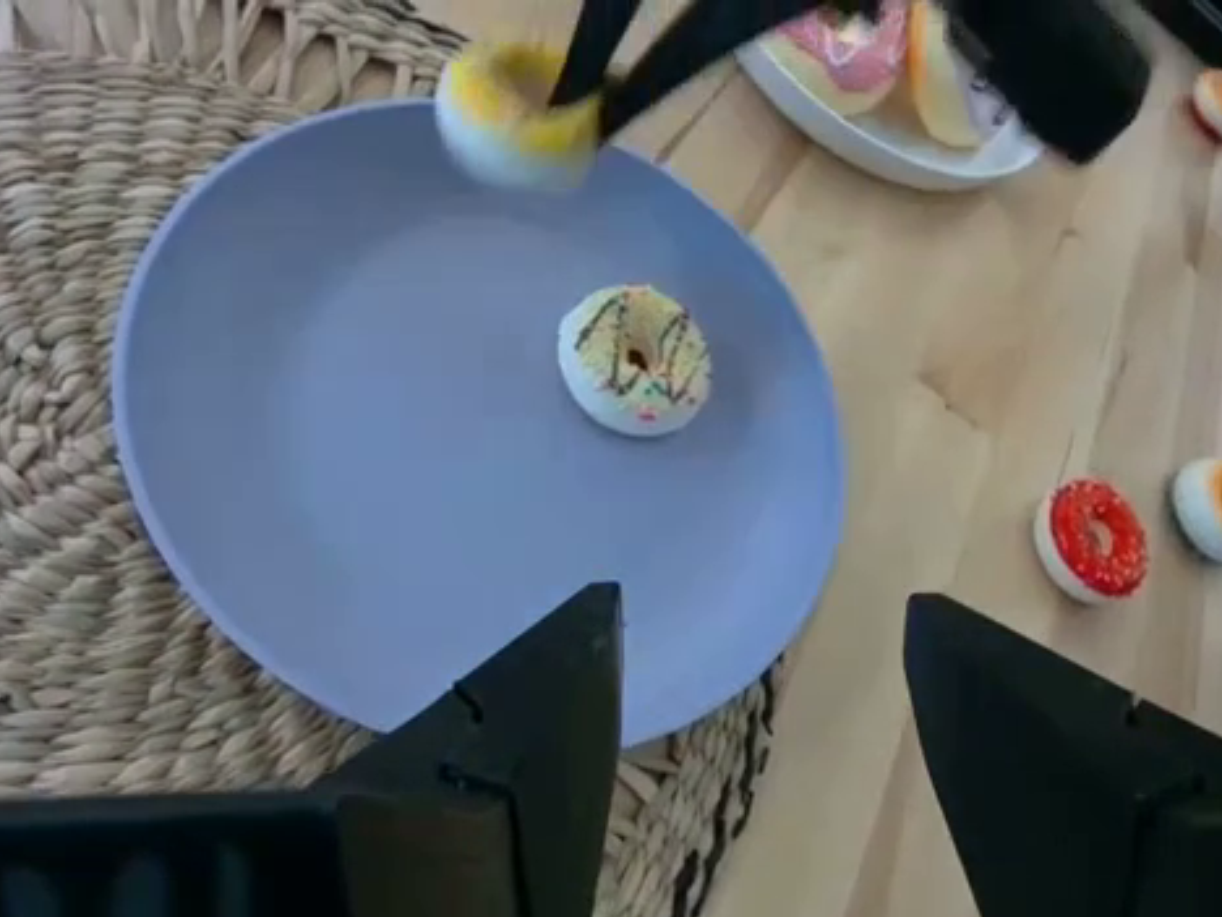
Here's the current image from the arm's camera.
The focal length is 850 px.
Question: Suppose a robot must pull the lavender plate seen at (387,492), not push it, so it lines up with the image centre. Which side of the lavender plate seen at (387,492) should the gripper hold, right or left?
Answer: right

Question: Turning the image 90 degrees counterclockwise, in which half would the white plate seen at (876,142) land, top or bottom?
Answer: top

